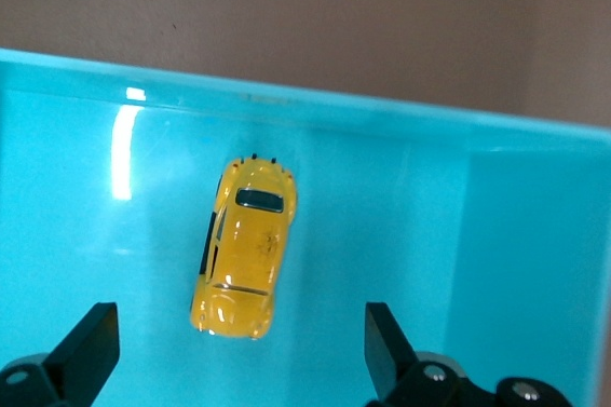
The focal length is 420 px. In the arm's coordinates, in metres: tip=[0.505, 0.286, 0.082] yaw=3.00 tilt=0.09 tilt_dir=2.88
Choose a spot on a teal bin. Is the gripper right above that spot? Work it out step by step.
Teal bin: at (39, 214)
Spot straight below the gripper: (239, 266)
Offset right in the picture ~ -0.115 m
Offset up in the picture ~ 0.021 m
Picture right, in the arm's axes = (cos(yaw), sin(yaw)) = (cos(3.00), sin(3.00)) = (-0.990, 0.141)
Picture up, in the arm's axes = (-sin(yaw), cos(yaw)) = (-0.141, -0.990)
Move = offset right * picture right + offset up * picture up = -0.115 * (-0.990, 0.141) + 0.021 * (-0.141, -0.990) = (0.111, -0.037) m
New position = tip + move = (0.505, 0.286) + (0.111, -0.037) = (0.616, 0.249) m
Distance to move = sqrt(0.111**2 + (-0.037)**2) = 0.117 m
Lined up (within 0.02 m)? 0.117 >= 0.02, so no
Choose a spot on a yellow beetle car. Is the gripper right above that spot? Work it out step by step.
Yellow beetle car: at (244, 248)
Spot straight below the gripper: (239, 266)
Offset right in the picture ~ 0.003 m
Offset up in the picture ~ 0.008 m
Picture right, in the arm's axes = (cos(yaw), sin(yaw)) = (cos(3.00), sin(3.00)) = (-0.990, 0.141)
Picture up, in the arm's axes = (-sin(yaw), cos(yaw)) = (-0.141, -0.990)
Move = offset right * picture right + offset up * picture up = 0.003 * (-0.990, 0.141) + 0.008 * (-0.141, -0.990) = (-0.004, -0.007) m
New position = tip + move = (0.505, 0.286) + (-0.004, -0.007) = (0.501, 0.279) m
Distance to move = sqrt((-0.004)**2 + (-0.007)**2) = 0.008 m
Lined up (within 0.02 m)? 0.008 < 0.02, so yes
